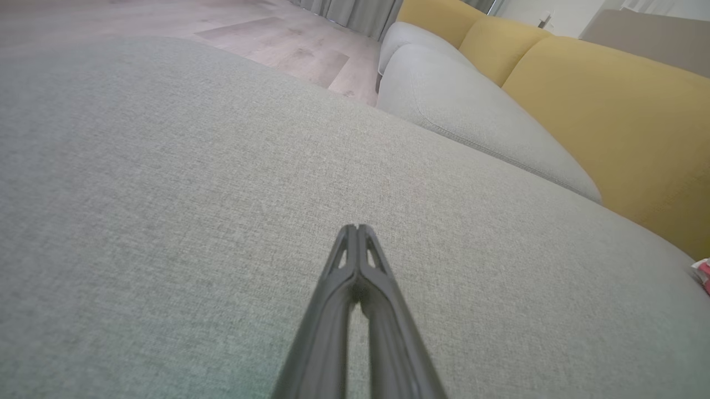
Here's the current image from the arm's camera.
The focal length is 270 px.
What distance separates point (x=539, y=274) from the camera, in metres? Answer in JSON.
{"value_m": 0.213}
Which of point (x=588, y=351) and point (x=311, y=58) is at the front, depth-wise? Answer in JSON.
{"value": "point (x=588, y=351)"}
Which is closer to the camera if you compare point (x=628, y=24) and point (x=353, y=57)? Answer in JSON.
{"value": "point (x=628, y=24)"}
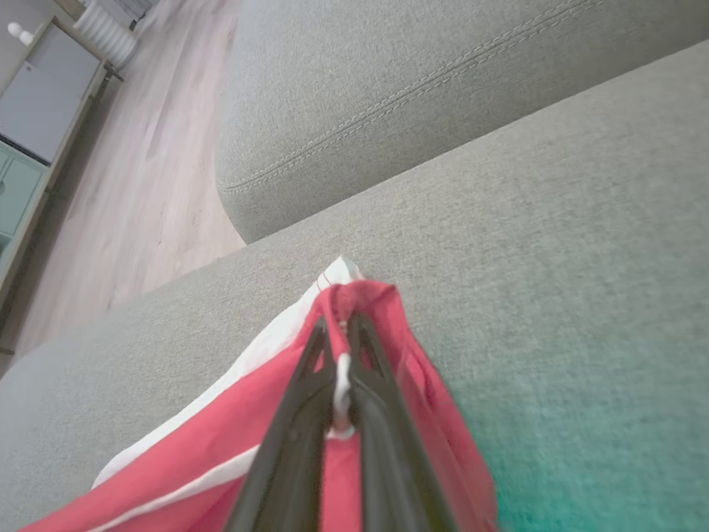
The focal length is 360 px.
What distance separates point (x=185, y=201) from the camera, in metres? Answer in JSON.
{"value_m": 1.186}
Which of point (x=577, y=461) and point (x=73, y=300) is at the front, depth-wise? Answer in JSON.
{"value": "point (x=577, y=461)"}
Which is closer to the camera if you compare point (x=352, y=208) and point (x=288, y=120)? Answer in JSON.
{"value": "point (x=352, y=208)"}
